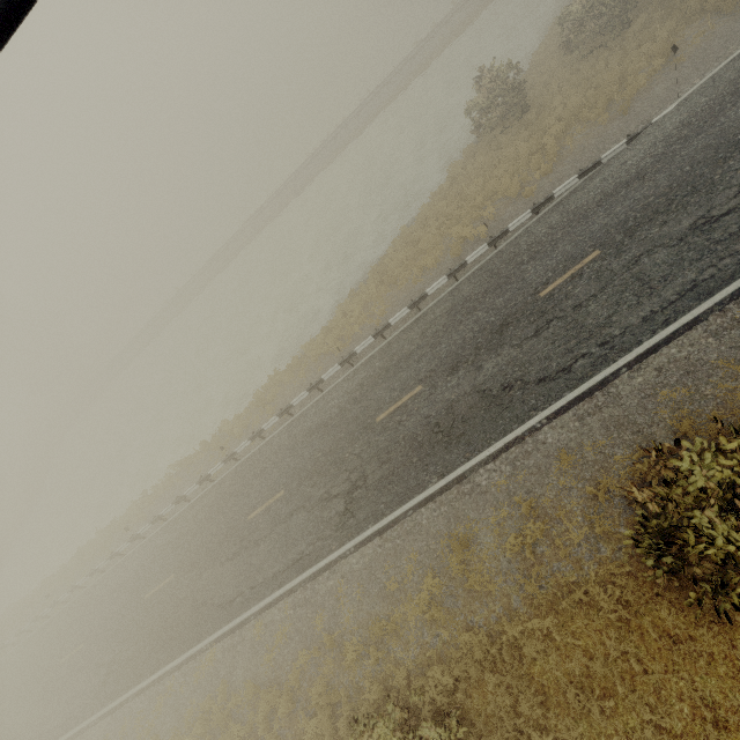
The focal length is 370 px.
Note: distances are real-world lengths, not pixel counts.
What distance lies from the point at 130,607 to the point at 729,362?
25.4 m

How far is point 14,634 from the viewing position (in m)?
25.8

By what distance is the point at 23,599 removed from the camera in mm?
27719

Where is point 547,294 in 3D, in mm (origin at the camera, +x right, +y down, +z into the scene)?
(6015, -2567, 12539)

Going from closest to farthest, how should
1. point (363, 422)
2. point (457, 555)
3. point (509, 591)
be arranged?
point (509, 591)
point (457, 555)
point (363, 422)

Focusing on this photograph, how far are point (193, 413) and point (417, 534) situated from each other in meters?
22.1

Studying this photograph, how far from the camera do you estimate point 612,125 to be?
15164mm

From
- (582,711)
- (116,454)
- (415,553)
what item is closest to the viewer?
(582,711)

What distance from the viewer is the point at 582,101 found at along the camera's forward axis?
1717cm

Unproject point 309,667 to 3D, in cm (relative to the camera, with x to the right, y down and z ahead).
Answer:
(-185, 910, 1130)

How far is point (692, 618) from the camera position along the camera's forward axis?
7215 mm

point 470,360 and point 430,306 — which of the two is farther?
point 430,306

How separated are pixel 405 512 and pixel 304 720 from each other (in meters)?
6.26

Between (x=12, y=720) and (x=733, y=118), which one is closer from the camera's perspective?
(x=733, y=118)

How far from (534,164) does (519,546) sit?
15779 mm

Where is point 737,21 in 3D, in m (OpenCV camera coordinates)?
(13.80, -13.10, 13.91)

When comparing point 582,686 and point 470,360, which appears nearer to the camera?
point 582,686

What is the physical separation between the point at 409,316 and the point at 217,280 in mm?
32836

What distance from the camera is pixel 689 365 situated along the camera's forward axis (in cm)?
920
